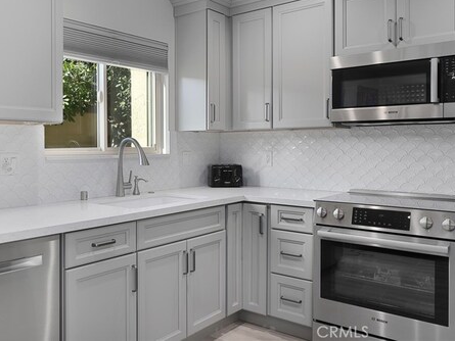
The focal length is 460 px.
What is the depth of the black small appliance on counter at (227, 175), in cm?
380.7
